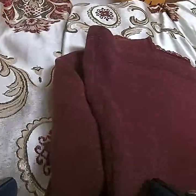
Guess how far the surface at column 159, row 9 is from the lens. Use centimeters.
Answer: 42.7
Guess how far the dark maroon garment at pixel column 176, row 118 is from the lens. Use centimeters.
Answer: 20.9
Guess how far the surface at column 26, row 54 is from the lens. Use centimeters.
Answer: 24.4
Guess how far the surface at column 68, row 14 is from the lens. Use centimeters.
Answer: 33.4
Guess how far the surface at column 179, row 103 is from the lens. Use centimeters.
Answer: 22.5
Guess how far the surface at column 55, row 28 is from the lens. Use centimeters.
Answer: 30.0
